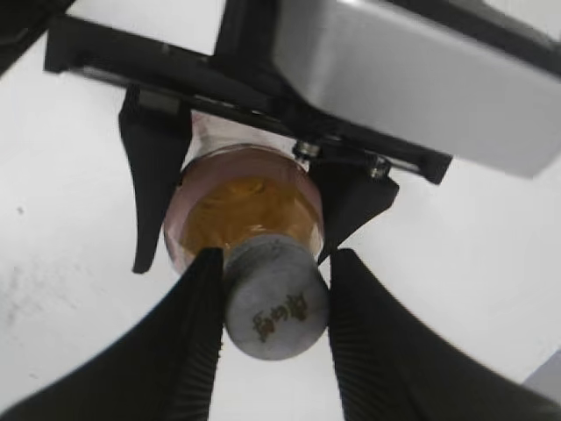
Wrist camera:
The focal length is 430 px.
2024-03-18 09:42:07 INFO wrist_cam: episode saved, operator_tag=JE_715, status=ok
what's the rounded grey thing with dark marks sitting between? it's between the two dark gripper fingers at the bottom of the photo.
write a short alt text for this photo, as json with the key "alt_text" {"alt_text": "black gripper fingers around a rounded grey object, with black jaws and a pinkish, amber-coloured object behind it"}
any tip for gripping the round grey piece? grip both sides evenly and gently
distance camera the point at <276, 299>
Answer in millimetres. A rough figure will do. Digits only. 108
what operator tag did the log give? JE_715
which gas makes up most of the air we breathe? nitrogen
